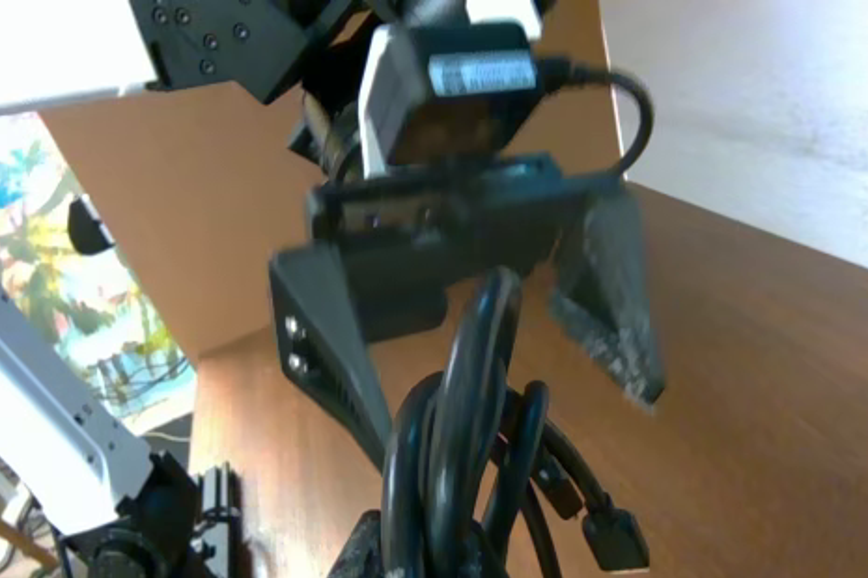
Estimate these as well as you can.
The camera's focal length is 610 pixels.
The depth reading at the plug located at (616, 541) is 7 in.
